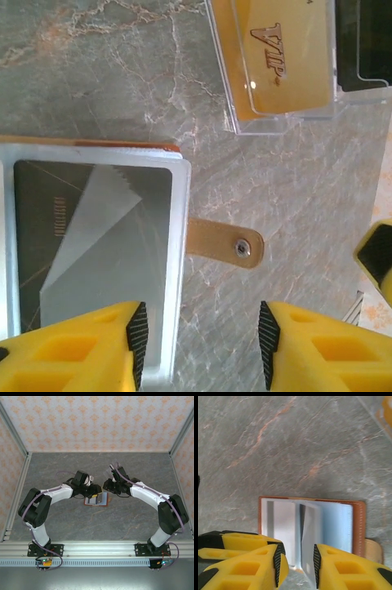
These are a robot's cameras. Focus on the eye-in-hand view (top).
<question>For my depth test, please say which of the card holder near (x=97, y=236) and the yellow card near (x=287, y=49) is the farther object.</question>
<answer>The yellow card</answer>
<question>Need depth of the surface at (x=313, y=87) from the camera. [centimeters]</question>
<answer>18.2cm</answer>
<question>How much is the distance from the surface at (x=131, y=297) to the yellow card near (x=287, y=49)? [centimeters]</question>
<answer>14.9cm</answer>
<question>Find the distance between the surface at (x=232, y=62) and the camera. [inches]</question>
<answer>7.2in</answer>
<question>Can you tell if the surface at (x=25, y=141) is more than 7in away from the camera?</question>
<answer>No</answer>
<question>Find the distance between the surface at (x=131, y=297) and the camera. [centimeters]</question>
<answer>13.2cm</answer>
